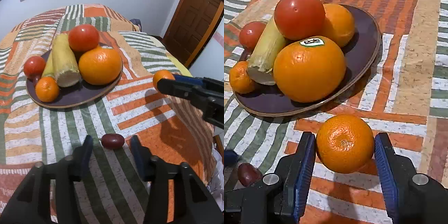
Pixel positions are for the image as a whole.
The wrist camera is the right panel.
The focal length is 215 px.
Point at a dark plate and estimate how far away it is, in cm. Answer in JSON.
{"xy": [367, 31], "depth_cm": 24.6}
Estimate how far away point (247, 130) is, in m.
0.209
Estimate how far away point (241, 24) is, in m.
0.361
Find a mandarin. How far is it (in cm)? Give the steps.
Position in the image: (345, 144)
Edges: (345, 114), (345, 173)
Apparent size = 173 - 114 = 59 px
Real size ~ 3.3 cm
Depth = focal length * real size / apparent size = 215 * 3.3 / 59 = 12.0 cm
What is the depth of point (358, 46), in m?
0.240
